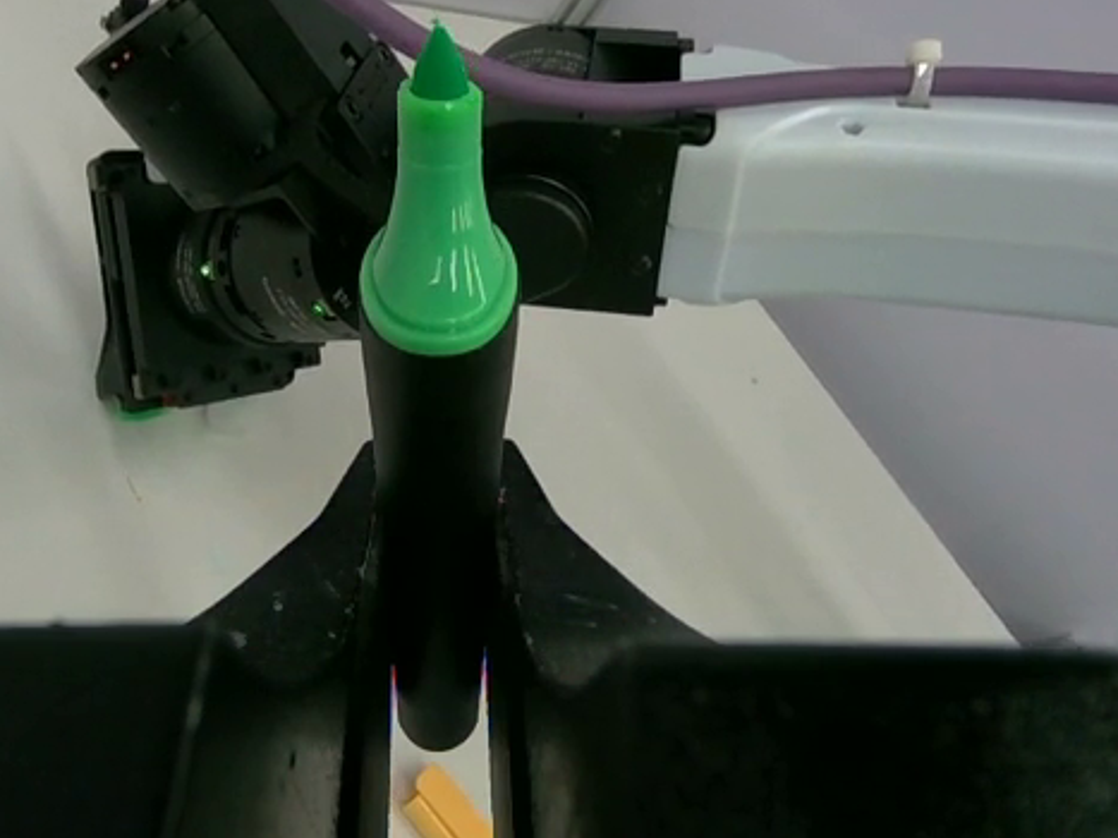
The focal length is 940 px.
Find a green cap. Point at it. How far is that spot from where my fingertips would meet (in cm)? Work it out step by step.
Where the fingertips would meet: pixel (439, 460), depth ≈ 14.9 cm
Green cap: pixel (439, 269), depth ≈ 8.8 cm
Forward = object depth - fingertip depth = 8.8 - 14.9 = -6.1 cm
Right of the fingertips ≈ 0.1 cm
Down from the fingertips ≈ -2.6 cm
Distance = sqrt(forward^2 + right^2 + down^2) = sqrt((-6.1)^2 + 0.1^2 + (-2.6)^2) = 6.6 cm
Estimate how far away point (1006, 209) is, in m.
0.229
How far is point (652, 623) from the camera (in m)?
0.084
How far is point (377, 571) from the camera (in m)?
0.101
